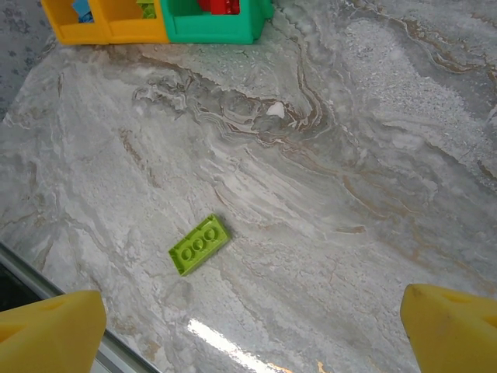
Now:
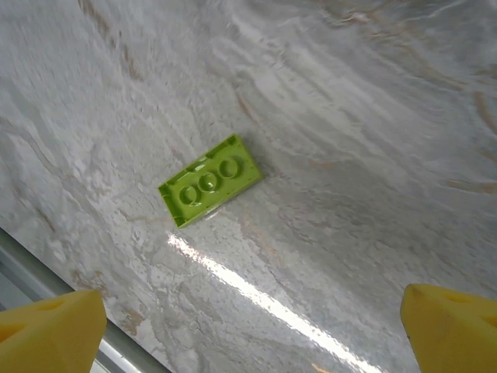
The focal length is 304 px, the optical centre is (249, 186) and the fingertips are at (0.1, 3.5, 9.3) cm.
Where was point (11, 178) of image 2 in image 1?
[75, 257]
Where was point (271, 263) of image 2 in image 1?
[239, 294]
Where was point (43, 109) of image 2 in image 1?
[99, 211]
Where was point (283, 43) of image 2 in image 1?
[239, 158]
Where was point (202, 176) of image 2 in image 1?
[194, 241]
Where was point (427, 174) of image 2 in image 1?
[324, 225]
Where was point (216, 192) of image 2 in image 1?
[203, 250]
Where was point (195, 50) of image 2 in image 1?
[190, 167]
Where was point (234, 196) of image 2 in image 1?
[214, 252]
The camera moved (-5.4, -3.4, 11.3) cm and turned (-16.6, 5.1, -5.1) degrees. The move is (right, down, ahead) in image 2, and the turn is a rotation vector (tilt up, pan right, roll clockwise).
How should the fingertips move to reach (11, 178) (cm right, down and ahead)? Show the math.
Match in image 1: (75, 257)
Lens distortion: small
With the camera's turn undone = (75, 257) rotated by (16.6, -5.1, 5.1) degrees = (39, 152)
Parallax in x = 39 - 11 = 28 px
Pixels from centre = 39 - 249 = -210 px
Depth = (focal length * move right - pixels from centre * move ahead) / parallax = (304 * (-5.4) - (-210) * 11.3) / 28 = (-1641.6 - (-2373)) / 28 = 731.4 / 28 = 26.1 cm
Right of the camera ~ -20.7 cm
Down from the camera ~ -0.7 cm
From the fingertips = (right, down, depth) - fingertips = (-20.7, -0.7, 26.1) - (0.1, 3.5, 9.3) = (-20.8, -4.2, 16.8) cm
Is that point where the fingertips would close? no
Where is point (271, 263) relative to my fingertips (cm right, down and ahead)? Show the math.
Match in image 1: (239, 294)
Lens distortion: small
With the camera's turn undone = (239, 294) rotated by (16.6, -5.1, 5.1) degrees = (208, 200)
Parallax in x = 208 - 271 = -63 px
Pixels from centre = 208 - 249 = -41 px
Depth = (focal length * move right - pixels from centre * move ahead) / parallax = (304 * (-5.4) - (-41) * 11.3) / (-63) = (-1641.6 - (-463.3)) / (-63) = -1178.3 / (-63) = 18.7 cm
Right of the camera = (x - centre x) * depth / focal length = (271 - 249) * 18.7 / 304 = 1.4 cm
Down from the camera = (y - centre y) * depth / focal length = (263 - 186) * 18.7 / 304 = 4.7 cm
From the fingertips = (right, down, depth) - fingertips = (1.4, 4.7, 18.7) - (0.1, 3.5, 9.3) = (1.3, 1.2, 9.4) cm
Is that point where the fingertips would close? no
